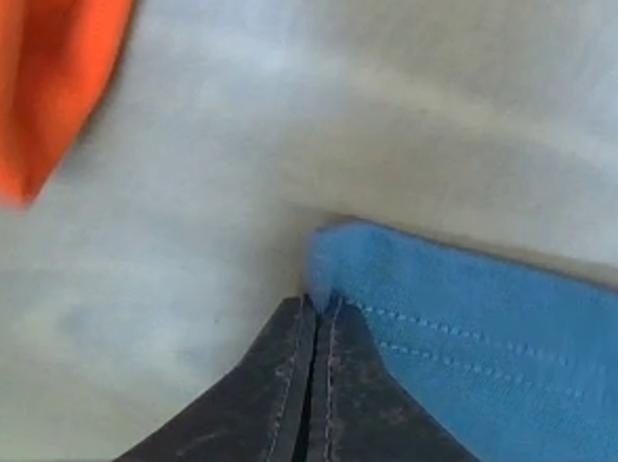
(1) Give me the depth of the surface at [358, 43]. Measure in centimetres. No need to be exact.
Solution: Somewhere near 14 centimetres.
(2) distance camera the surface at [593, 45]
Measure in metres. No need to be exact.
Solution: Roughly 0.14 metres from the viewpoint.
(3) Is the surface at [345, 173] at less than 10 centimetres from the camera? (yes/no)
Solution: No
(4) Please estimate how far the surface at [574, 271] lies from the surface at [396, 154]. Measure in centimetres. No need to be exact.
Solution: They're about 4 centimetres apart.
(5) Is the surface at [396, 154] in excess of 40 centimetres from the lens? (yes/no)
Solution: No
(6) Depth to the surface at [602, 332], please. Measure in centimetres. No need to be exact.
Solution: Its depth is about 14 centimetres.
